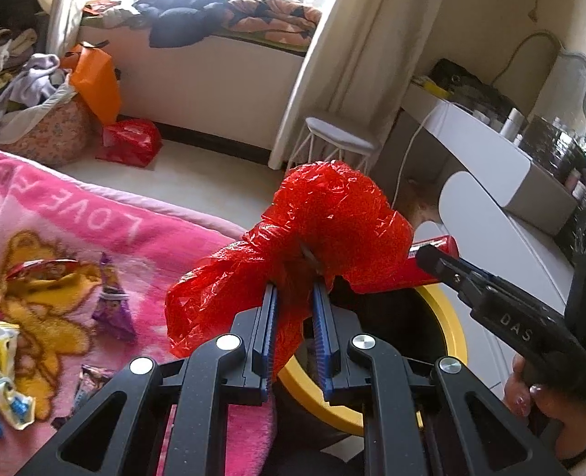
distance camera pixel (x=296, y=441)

24.8 cm

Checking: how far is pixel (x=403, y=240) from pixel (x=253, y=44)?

137.3 cm

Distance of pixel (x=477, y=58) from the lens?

100.8 cm

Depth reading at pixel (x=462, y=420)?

4.6 cm

